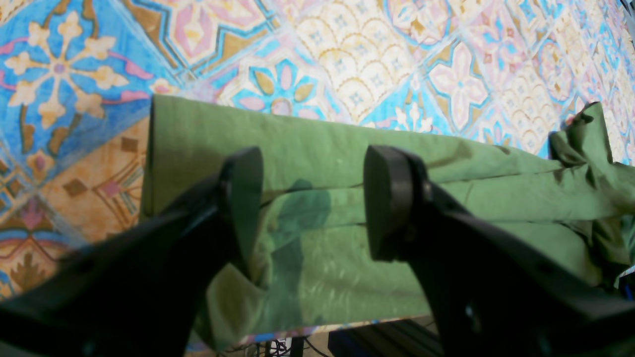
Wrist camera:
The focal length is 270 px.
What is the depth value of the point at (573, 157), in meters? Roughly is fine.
roughly 0.33 meters
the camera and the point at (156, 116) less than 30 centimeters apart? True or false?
true
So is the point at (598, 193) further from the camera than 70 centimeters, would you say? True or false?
false
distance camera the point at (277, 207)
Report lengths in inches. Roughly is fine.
roughly 6 inches
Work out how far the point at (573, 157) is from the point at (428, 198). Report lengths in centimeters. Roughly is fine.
roughly 38 centimeters
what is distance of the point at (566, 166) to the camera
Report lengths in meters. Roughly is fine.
roughly 0.32 meters
